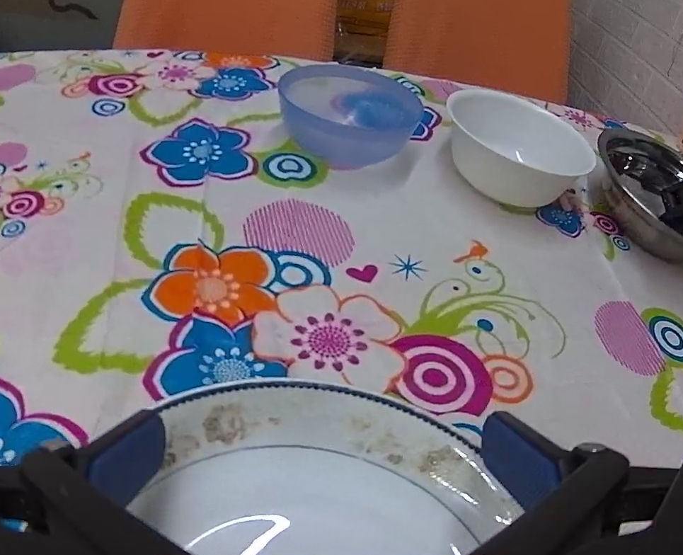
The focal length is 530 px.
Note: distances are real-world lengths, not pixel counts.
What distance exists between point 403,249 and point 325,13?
63.6 centimetres

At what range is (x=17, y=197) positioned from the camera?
27.6cm

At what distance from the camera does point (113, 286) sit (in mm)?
244

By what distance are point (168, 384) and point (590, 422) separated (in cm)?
20.2

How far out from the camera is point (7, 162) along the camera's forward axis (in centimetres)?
29.8

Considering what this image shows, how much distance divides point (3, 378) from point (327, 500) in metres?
0.149

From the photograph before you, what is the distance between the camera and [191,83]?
408mm

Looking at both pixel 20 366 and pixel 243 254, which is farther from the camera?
pixel 243 254

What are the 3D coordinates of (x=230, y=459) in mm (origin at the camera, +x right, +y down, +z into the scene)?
(-38, 62, 170)

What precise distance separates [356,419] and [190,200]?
0.592ft

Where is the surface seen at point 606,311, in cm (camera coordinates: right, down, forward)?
(16.6, 2.0, 30.0)

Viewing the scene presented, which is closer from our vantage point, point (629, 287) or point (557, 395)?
point (557, 395)

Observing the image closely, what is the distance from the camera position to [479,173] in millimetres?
340

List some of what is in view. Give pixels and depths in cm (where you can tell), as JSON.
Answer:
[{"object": "plate", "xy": [317, 484], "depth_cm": 17.3}, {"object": "floral tablecloth", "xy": [32, 257], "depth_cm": 24.5}, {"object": "translucent blue bowl", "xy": [352, 115]}]

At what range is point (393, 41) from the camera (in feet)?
2.805

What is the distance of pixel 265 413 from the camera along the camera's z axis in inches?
6.90

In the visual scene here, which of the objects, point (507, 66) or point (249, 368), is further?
point (507, 66)

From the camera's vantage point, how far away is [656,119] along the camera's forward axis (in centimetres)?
83.4
